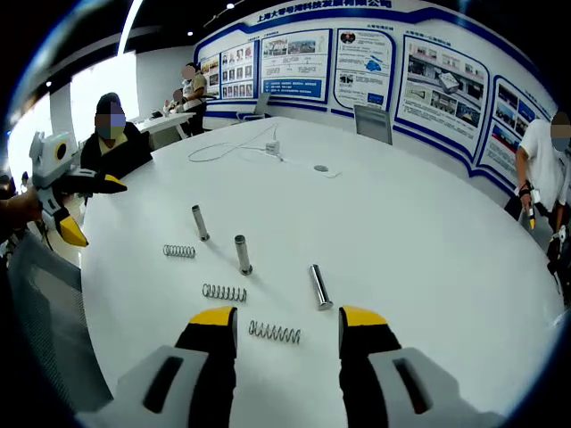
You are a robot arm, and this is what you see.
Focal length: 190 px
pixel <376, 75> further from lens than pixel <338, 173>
Yes
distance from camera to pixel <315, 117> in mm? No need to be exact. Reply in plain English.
It's about 2183 mm away.
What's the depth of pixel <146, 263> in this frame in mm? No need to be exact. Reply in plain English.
219 mm from the camera.
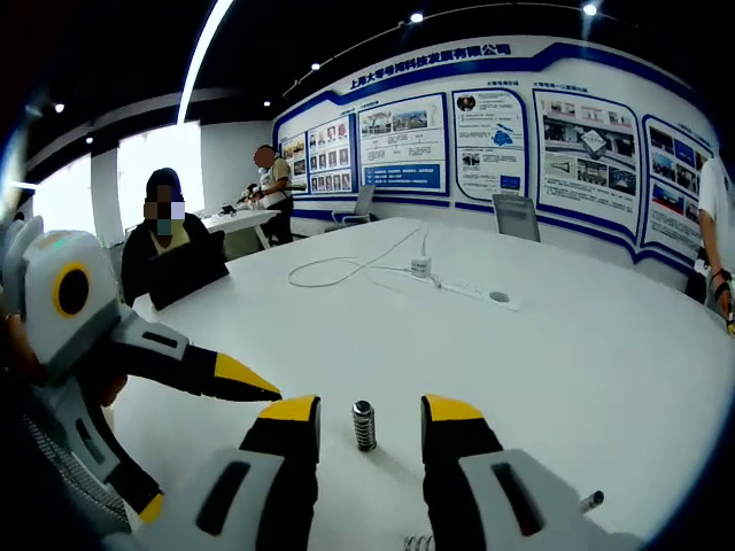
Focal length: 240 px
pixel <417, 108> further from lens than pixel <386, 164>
No
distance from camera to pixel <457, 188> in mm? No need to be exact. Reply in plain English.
It's about 2052 mm away.
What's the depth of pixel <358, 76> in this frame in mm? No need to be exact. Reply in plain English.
2186 mm from the camera.
